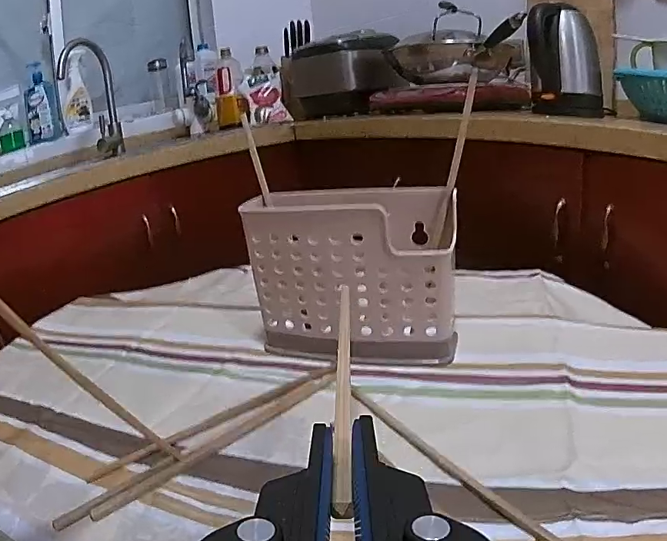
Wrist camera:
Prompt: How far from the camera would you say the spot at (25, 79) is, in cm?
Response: about 120.2 cm

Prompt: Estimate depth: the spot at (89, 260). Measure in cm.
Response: about 85.0 cm

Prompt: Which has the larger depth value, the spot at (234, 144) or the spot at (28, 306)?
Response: the spot at (234, 144)

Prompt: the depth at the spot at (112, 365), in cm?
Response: about 46.2 cm

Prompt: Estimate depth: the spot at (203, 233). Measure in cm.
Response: about 101.8 cm

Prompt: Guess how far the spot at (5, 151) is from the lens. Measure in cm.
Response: about 113.7 cm

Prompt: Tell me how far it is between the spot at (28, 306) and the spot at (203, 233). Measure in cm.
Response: about 41.2 cm

